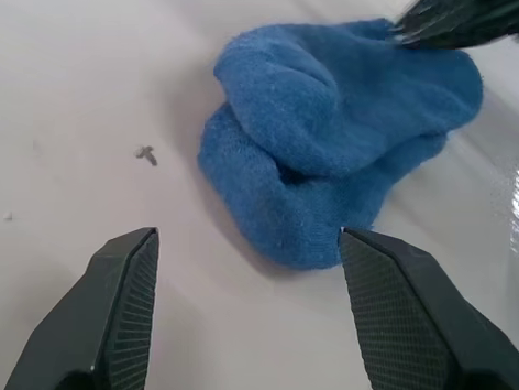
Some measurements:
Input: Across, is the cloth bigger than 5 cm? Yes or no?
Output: Yes
